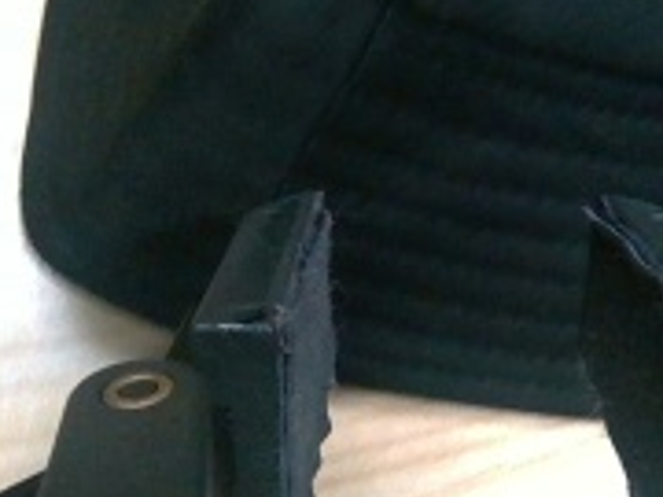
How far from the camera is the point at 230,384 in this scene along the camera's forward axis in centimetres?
7.6

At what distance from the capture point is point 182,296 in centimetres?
15.0

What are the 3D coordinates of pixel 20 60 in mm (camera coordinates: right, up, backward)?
(-66, 40, -174)

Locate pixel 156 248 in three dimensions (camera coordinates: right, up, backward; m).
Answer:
(-0.031, 0.000, -0.148)

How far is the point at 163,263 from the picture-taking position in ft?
0.49

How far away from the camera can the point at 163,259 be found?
5.84 inches

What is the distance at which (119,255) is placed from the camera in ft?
0.49

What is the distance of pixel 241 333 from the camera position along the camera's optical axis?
0.245 ft

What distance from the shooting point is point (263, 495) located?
0.08 meters

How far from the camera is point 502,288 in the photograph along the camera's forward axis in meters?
0.15

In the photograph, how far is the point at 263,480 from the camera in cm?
7.8
